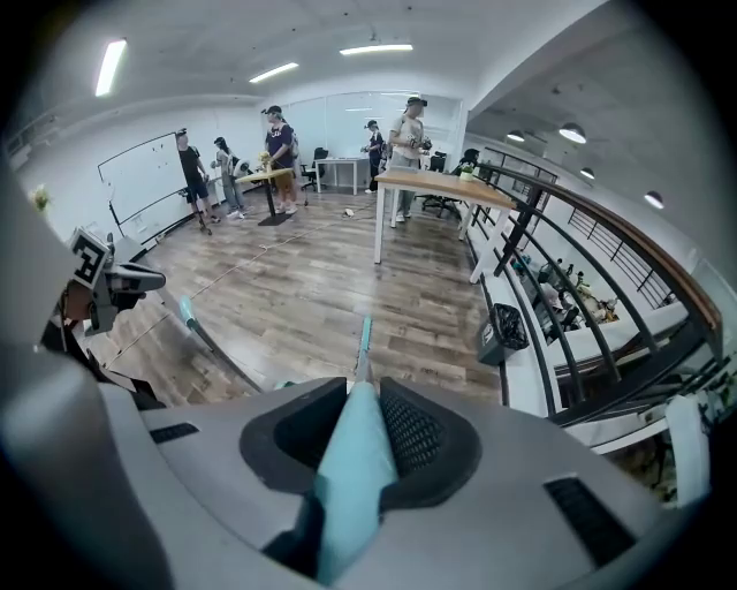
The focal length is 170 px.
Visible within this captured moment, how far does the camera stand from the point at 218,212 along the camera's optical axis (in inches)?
117.03

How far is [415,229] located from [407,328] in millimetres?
1568

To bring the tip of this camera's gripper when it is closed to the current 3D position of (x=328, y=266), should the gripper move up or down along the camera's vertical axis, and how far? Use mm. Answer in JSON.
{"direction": "up", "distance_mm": 284}

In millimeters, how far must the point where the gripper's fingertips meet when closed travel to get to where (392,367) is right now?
892

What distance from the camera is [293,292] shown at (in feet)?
4.255

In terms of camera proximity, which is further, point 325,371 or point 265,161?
point 265,161

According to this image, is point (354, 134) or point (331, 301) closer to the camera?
point (331, 301)

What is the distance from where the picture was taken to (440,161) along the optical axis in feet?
13.083

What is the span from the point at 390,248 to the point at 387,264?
30.8 centimetres

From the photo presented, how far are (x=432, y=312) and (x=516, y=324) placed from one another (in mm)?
551

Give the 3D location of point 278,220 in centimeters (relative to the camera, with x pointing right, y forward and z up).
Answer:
(-136.8, 235.6, 108.7)

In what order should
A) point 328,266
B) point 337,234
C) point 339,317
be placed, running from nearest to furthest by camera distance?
point 339,317
point 328,266
point 337,234

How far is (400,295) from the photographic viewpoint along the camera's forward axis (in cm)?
131.0

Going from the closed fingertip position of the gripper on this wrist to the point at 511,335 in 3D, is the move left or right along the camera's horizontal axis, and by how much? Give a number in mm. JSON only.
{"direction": "right", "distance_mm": 833}

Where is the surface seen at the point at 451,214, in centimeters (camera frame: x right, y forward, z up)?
(149.6, 276.8, 137.8)

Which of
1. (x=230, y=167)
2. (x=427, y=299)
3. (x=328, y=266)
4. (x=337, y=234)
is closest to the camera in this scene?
(x=427, y=299)

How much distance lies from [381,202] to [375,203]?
204.5 centimetres

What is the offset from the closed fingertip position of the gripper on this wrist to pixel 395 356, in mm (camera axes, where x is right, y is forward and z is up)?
(165, 849, -319)

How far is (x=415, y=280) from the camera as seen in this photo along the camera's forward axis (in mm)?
1438

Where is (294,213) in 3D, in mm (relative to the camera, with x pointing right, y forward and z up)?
(-1216, 2588, 1291)

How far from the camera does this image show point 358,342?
3.331 ft

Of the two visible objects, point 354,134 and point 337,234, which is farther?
point 354,134

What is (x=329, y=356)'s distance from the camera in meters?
0.944

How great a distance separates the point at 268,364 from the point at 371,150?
159.29 inches

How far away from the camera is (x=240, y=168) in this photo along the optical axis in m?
2.442

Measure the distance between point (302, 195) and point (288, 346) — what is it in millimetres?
3701

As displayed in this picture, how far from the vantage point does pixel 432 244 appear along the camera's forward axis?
1.914 meters
